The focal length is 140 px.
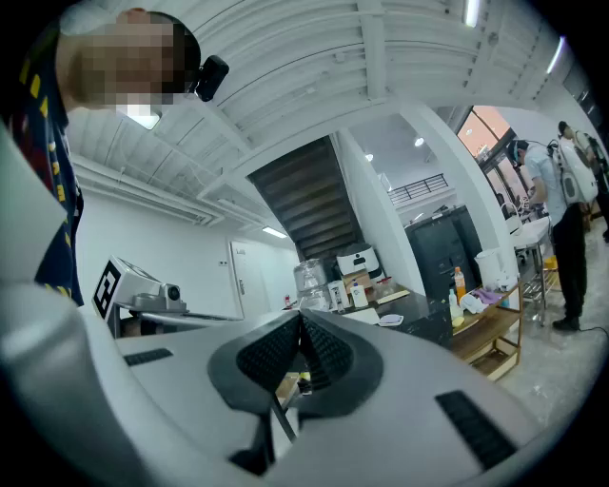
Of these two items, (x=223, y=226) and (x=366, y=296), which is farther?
(x=223, y=226)

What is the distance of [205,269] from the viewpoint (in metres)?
2.269

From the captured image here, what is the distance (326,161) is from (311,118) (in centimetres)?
68.0

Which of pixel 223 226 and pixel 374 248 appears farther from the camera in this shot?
pixel 223 226

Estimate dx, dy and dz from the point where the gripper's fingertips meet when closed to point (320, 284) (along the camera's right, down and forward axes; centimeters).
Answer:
(26.0, 60.6, 197.2)

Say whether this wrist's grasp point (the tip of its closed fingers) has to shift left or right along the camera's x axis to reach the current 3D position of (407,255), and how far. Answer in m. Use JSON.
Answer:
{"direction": "right", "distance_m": 0.891}

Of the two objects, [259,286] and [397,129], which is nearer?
[259,286]

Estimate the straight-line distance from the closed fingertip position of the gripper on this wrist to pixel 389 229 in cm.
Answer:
137.4

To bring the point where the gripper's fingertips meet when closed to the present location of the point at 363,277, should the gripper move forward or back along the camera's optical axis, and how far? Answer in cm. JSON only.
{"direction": "forward", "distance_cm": 146.6}

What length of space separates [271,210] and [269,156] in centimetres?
91.5

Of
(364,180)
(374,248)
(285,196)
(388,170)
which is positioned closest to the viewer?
(364,180)

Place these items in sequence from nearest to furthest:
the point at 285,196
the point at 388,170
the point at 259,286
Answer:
the point at 285,196
the point at 259,286
the point at 388,170

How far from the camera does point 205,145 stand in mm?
1382

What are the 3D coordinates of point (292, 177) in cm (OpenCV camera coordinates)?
(-16.3, -97.3, 209.4)

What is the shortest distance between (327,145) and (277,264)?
363.9 centimetres

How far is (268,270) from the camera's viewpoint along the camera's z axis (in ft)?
13.162

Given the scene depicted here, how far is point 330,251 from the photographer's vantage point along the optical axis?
3095mm

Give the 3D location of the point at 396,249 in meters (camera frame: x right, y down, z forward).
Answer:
(0.862, 0.083, 1.194)

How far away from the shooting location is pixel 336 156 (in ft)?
6.160

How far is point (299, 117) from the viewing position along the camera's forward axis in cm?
138.9

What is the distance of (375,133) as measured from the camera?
4.311 meters

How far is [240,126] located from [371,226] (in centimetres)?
211.5

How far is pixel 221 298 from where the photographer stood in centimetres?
236.4

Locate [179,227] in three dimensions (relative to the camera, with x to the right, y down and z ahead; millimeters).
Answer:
(-2136, -223, 2026)

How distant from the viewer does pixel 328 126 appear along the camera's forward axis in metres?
1.400

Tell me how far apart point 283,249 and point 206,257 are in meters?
2.906

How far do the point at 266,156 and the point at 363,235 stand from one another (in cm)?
221.9
